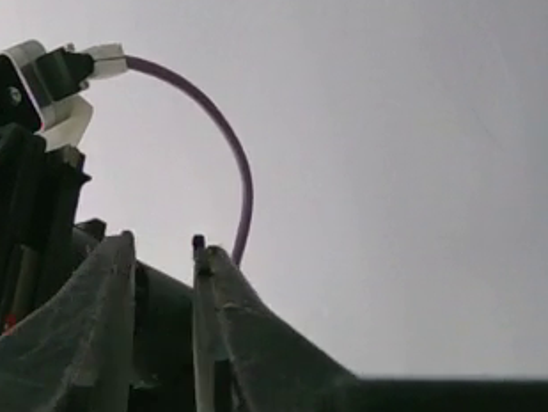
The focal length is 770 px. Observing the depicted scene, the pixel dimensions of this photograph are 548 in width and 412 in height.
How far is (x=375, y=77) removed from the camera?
0.667 metres

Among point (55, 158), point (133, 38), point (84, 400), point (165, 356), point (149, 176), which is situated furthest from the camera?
point (149, 176)

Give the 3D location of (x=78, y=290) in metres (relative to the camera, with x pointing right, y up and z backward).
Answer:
(-0.028, -0.012, -0.109)

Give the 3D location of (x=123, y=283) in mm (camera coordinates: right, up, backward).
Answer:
(-23, -12, -116)

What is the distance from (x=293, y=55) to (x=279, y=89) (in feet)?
0.111

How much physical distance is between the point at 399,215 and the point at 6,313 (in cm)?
49.2

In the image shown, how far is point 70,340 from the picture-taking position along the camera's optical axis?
89 millimetres

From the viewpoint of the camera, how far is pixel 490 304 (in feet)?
2.476

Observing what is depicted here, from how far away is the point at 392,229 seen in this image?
732 mm

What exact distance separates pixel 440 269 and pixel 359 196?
0.105 metres

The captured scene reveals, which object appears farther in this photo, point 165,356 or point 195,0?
point 195,0

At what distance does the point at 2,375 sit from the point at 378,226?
667 mm

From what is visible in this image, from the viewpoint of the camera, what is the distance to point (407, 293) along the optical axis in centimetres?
76.3

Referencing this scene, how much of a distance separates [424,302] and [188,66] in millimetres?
319

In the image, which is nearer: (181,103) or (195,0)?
(195,0)

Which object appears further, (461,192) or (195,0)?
(461,192)

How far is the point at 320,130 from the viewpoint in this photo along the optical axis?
697 millimetres

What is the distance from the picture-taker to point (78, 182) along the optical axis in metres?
0.318

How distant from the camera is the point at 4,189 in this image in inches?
11.82

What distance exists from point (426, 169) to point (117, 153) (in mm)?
289

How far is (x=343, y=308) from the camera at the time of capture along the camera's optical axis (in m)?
0.781

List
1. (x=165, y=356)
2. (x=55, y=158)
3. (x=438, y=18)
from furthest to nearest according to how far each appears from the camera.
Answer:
(x=438, y=18) > (x=165, y=356) > (x=55, y=158)

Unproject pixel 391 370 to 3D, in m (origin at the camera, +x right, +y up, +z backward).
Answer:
(0.115, -0.166, -0.808)
